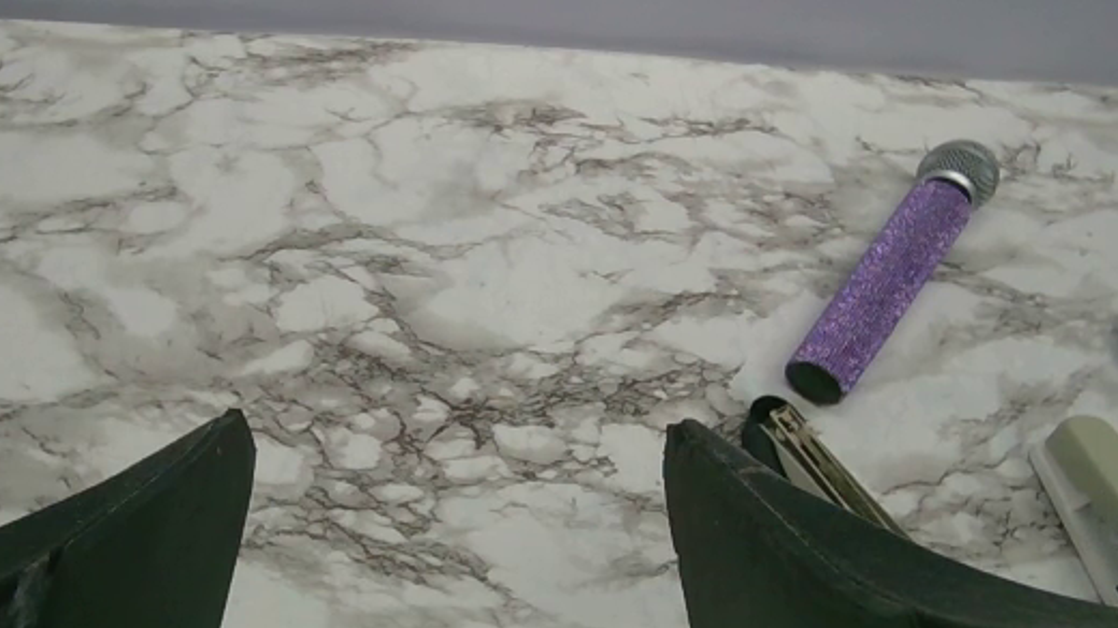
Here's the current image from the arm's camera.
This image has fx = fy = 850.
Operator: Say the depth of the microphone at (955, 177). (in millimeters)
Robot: 547 millimeters.
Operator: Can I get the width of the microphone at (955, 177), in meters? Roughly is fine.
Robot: 0.04 meters.
